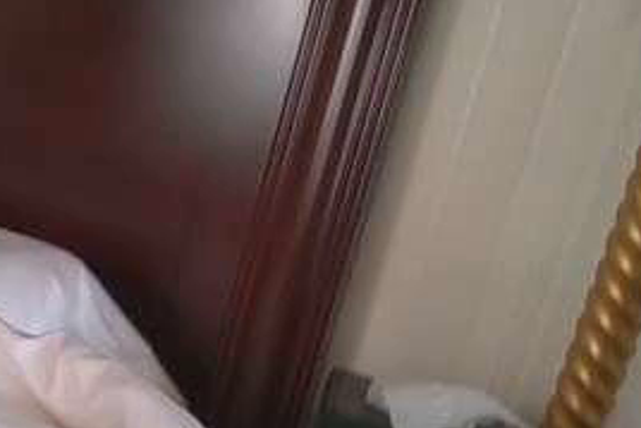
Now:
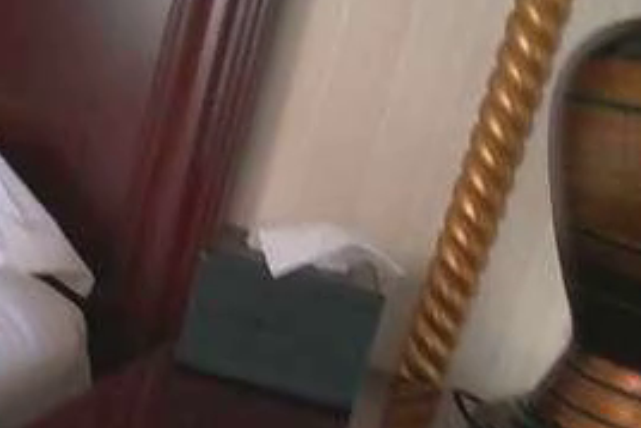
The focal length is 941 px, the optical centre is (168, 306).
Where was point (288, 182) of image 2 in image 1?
[393, 310]
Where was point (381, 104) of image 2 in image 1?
[497, 232]
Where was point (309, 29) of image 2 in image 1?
[420, 153]
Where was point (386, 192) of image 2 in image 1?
[500, 325]
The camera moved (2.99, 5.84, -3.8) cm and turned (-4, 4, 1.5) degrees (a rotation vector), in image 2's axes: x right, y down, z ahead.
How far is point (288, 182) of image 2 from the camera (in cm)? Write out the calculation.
Same point in image 1: (393, 310)
Lens distortion: small
Without the rotation = (393, 310) rotated by (4, -4, -1.5) degrees = (324, 240)
Disparity in y = 240 − 182 = 58 px
Pixels from centre = 240 − 306 = -66 px
Depth = (focal length × move down − pixels from centre × move ahead) / disparity = (941 × 5.84 − (-66) × (-3.8)) / 58 = (5495.44 − 250.8) / 58 = 5244.64 / 58 = 90.4 cm
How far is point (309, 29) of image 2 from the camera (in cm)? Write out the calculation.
Same point in image 1: (420, 153)
Lens distortion: small
Without the rotation = (420, 153) rotated by (4, -4, -1.5) degrees = (349, 82)
Disparity in y = 82 − 29 = 53 px
Pixels from centre = 82 − 306 = -224 px
Depth = (focal length × move down − pixels from centre × move ahead) / disparity = (941 × 5.84 − (-224) × (-3.8)) / 53 = (5495.44 − 851.2) / 53 = 4644.24 / 53 = 87.6 cm
